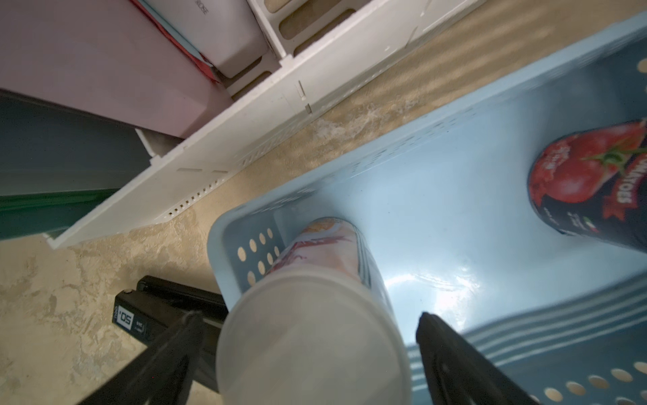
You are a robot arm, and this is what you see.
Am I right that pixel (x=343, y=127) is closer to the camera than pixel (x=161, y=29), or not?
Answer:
No
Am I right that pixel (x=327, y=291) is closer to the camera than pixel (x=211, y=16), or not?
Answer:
Yes
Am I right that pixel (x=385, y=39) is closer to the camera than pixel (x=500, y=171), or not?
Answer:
Yes
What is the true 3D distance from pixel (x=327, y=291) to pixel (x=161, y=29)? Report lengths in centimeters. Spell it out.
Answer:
Fourteen centimetres
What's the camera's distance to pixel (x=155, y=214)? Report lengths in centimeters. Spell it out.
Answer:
Seventeen centimetres
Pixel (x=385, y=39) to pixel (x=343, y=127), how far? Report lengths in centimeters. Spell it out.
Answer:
Six centimetres
